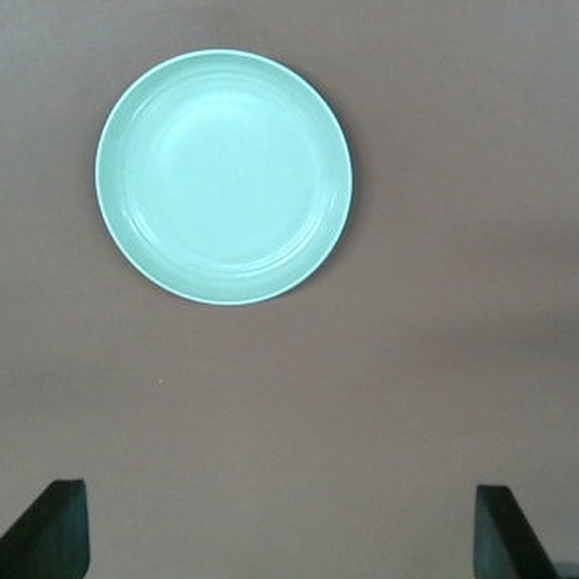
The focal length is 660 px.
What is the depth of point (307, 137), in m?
0.52
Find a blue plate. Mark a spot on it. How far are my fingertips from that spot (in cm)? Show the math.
Where the fingertips would meet: at (288, 499), depth ~ 16.4 cm
Blue plate: at (222, 155), depth ~ 52.5 cm
Ahead = object depth - fingertip depth = 52.5 - 16.4 = 36.1 cm
Right of the fingertips ~ -7.6 cm
Down from the fingertips ~ -14.2 cm
Distance = sqrt(ahead**2 + right**2 + down**2) = sqrt(36.1**2 + (-7.6)**2 + (-14.2)**2) = 39.5 cm
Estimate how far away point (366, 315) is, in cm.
56.2
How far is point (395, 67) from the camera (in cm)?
51.3
